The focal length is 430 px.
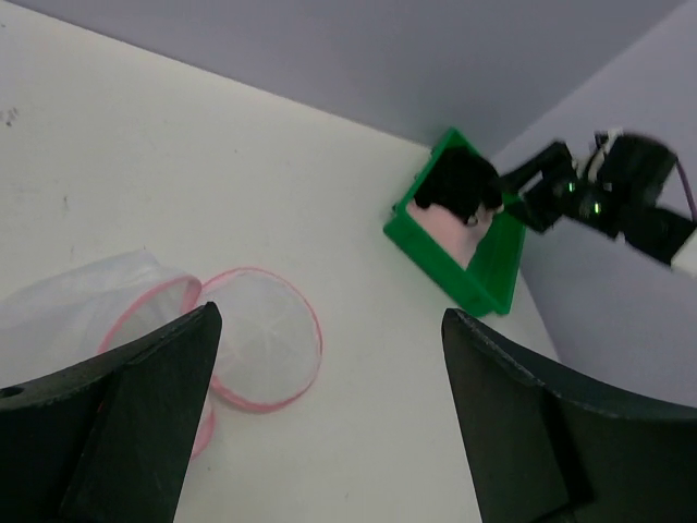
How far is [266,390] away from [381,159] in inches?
19.22

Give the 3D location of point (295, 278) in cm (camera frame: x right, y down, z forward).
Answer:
(-6.4, 1.8, 53.5)

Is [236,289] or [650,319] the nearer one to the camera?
[236,289]

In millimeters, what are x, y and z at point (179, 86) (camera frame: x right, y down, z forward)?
(-227, -241, 573)

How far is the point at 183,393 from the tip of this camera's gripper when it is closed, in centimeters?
5.4

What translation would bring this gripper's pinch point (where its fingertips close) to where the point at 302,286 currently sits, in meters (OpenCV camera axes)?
(-0.050, 0.009, 0.386)

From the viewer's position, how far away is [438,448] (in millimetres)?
539

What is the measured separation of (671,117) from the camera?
2.400ft

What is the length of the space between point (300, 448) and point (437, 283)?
36.0 centimetres

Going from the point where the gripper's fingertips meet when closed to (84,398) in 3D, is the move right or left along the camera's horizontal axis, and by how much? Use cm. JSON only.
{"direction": "left", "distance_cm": 4.0}

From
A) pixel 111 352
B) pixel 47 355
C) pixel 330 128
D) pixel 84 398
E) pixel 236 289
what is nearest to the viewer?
pixel 84 398

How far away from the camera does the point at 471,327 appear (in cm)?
12.0

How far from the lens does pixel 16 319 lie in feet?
1.139

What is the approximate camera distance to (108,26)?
53.7cm

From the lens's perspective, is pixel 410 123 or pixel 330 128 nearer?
pixel 330 128

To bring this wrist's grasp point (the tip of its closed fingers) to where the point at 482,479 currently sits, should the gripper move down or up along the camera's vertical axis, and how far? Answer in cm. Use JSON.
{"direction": "down", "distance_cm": 3.7}

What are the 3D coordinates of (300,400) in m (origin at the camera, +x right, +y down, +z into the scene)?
(-0.051, 0.147, 0.460)

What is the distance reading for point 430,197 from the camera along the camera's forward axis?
0.761 meters

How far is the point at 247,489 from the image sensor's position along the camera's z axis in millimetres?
388

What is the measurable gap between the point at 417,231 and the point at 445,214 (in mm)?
139

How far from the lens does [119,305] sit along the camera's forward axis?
0.315 metres

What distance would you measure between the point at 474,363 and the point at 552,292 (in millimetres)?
860

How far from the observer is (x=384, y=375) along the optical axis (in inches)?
21.50

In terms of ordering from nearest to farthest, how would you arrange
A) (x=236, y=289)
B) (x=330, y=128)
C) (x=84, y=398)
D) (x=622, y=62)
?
1. (x=84, y=398)
2. (x=236, y=289)
3. (x=330, y=128)
4. (x=622, y=62)

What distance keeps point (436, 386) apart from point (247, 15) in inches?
22.24

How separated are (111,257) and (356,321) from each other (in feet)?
0.968

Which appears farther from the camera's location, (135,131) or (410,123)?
(410,123)
